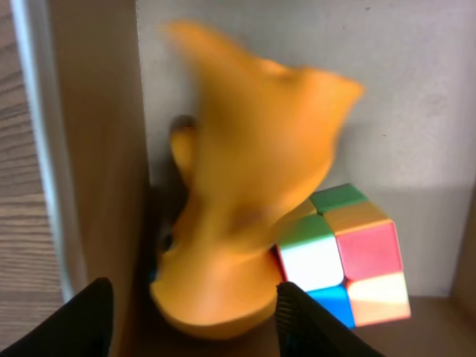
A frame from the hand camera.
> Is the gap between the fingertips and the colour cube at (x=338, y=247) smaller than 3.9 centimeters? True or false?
false
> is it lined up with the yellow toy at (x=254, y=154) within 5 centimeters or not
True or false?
true
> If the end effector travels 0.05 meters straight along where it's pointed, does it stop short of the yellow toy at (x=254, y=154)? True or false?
false
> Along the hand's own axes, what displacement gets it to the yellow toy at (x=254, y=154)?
right: 2.2 centimeters, then up: 2.9 centimeters, then forward: 4.0 centimeters
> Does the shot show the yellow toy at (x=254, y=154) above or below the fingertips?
above
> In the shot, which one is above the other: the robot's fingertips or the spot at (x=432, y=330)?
the robot's fingertips
